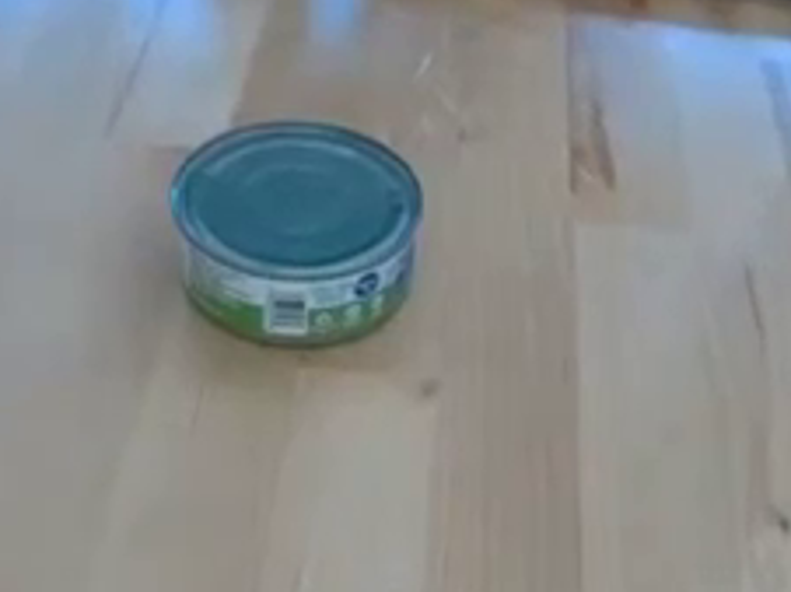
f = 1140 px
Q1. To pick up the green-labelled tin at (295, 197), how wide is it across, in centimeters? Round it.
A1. About 8 centimeters

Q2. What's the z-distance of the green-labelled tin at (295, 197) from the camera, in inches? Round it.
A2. About 15 inches

